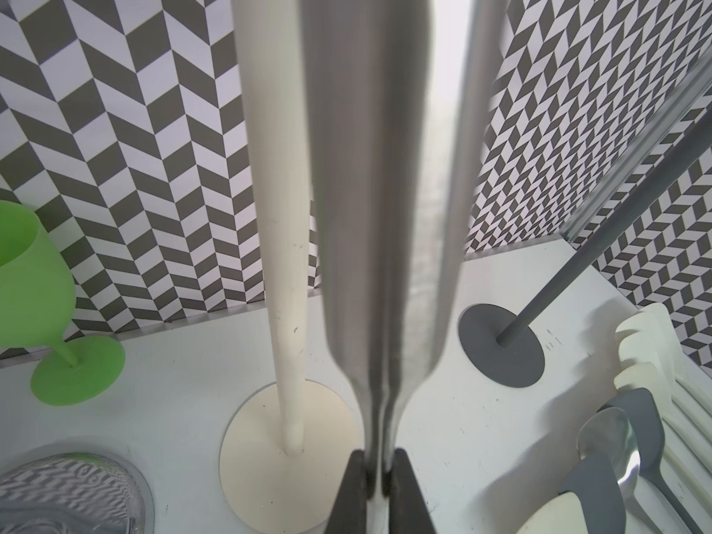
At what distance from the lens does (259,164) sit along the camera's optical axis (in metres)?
0.10

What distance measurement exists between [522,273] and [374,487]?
611mm

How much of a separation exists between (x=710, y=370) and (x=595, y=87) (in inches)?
22.47

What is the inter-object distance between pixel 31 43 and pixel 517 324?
54.8 cm

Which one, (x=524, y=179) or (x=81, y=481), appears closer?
(x=81, y=481)

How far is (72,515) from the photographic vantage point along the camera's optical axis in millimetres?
235

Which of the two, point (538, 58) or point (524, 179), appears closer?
point (538, 58)

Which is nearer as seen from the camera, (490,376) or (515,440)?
(515,440)

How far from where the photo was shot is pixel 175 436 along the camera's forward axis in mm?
298

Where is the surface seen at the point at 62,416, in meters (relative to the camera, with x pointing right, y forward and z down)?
(-0.289, 0.290, 0.138)

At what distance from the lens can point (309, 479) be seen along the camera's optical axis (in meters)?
0.29

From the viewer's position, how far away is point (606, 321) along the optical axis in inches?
21.69

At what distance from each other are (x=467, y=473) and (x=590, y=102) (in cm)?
51.0

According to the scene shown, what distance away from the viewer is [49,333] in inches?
9.51

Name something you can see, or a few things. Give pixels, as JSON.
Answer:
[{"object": "cream rack", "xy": [280, 232]}]

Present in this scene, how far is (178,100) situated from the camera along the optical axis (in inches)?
9.66

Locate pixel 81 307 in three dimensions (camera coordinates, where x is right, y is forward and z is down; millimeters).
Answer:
(-298, 326, 42)

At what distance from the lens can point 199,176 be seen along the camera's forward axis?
0.29 m
